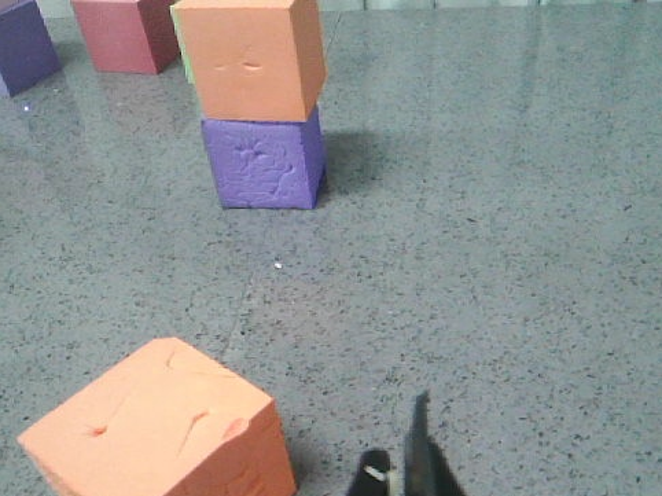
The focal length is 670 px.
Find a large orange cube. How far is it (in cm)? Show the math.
Position in the image: (254, 51)
Edges: (190, 61), (323, 61)
Apparent span = 323 − 190 = 133 px
Physical span ≈ 7.5 cm
Distance from the camera = focal length × physical span / apparent span = 670 × 7.5 / 133 = 37.8 cm
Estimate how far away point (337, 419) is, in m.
0.303
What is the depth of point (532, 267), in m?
0.375
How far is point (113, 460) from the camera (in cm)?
22.0
